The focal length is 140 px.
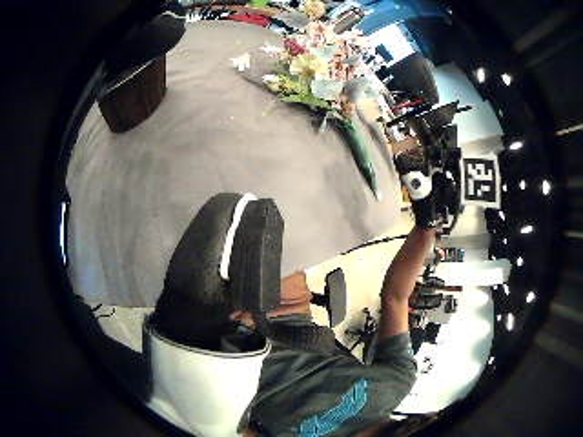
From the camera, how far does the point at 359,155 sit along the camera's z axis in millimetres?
365

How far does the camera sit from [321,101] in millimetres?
249

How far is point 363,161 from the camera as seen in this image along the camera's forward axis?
366mm
